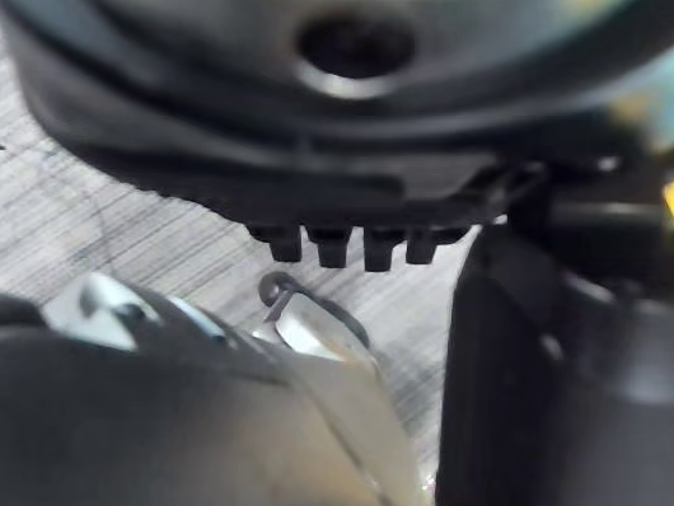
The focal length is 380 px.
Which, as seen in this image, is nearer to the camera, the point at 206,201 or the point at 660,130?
the point at 660,130

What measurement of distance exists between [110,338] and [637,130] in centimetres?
11.5

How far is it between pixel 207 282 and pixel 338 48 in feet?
2.014

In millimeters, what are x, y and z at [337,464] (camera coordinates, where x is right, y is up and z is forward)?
(0, -56, 97)

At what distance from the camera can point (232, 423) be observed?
8.0 cm

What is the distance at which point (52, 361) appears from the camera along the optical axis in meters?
0.070

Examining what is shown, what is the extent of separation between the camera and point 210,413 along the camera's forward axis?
3.11 inches

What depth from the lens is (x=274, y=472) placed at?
0.251 feet

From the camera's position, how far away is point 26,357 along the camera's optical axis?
68 millimetres

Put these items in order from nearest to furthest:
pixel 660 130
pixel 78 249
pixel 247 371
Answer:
1. pixel 660 130
2. pixel 247 371
3. pixel 78 249

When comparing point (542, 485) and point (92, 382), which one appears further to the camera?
point (92, 382)

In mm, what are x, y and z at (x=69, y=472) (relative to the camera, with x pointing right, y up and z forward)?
(-41, -33, 57)

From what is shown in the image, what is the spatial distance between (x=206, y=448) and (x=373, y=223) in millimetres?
57

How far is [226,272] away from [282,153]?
599mm

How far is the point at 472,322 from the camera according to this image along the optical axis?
6.2cm

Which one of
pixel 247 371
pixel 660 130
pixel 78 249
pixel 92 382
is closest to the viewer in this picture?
pixel 660 130

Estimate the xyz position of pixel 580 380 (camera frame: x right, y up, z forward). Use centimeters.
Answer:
(3.0, -1.6, 4.5)

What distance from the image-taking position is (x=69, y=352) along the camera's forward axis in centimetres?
7.3

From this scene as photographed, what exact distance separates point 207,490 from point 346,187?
58 millimetres

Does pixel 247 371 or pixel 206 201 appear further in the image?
pixel 247 371

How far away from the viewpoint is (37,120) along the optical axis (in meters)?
0.060

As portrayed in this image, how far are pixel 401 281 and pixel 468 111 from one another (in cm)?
62.4

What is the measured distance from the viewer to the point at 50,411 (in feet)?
0.206
